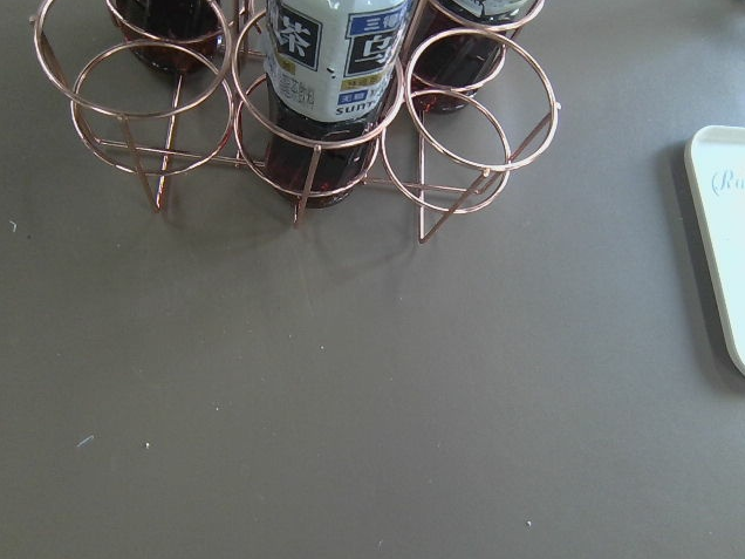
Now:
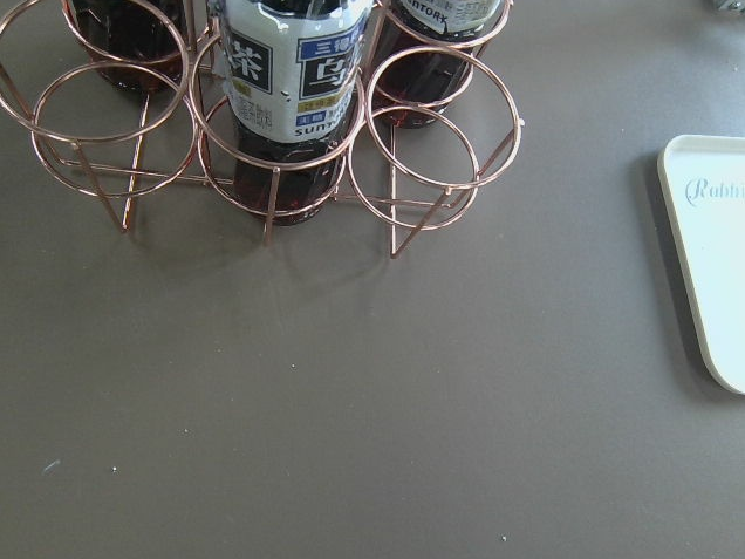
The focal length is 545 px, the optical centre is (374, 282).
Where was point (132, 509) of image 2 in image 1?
[165, 484]
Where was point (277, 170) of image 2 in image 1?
[317, 148]
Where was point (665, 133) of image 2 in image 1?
[693, 123]
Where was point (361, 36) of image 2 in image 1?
[407, 14]
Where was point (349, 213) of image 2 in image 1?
[378, 198]
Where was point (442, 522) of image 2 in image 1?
[468, 504]
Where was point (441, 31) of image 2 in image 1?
[478, 13]
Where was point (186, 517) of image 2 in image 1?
[217, 493]
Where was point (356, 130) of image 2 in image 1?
[395, 110]
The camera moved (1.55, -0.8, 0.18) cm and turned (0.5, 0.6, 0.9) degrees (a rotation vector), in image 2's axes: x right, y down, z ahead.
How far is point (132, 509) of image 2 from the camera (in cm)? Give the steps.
Same point in image 1: (165, 484)
Lens distortion: small
With the camera's turn undone = (165, 484) rotated by (-0.5, -0.6, -0.9) degrees = (161, 494)
Disparity in x = 161 - 132 = 29 px
Pixels from centre = 161 - 374 = -213 px
Depth = (focal length × move right - pixels from centre × move ahead) / disparity = (545 × 1.55 - (-213) × 0.18) / 29 = (844.75 - (-38.34)) / 29 = 883.09 / 29 = 30.5 cm
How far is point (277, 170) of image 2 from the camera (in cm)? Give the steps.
Same point in image 1: (317, 148)
Lens distortion: small
With the camera's turn undone = (317, 148) rotated by (-0.5, -0.6, -0.9) degrees = (309, 154)
Disparity in x = 309 - 277 = 32 px
Pixels from centre = 309 - 374 = -65 px
Depth = (focal length × move right - pixels from centre × move ahead) / disparity = (545 × 1.55 - (-65) × 0.18) / 32 = (844.75 - (-11.7)) / 32 = 856.45 / 32 = 26.8 cm
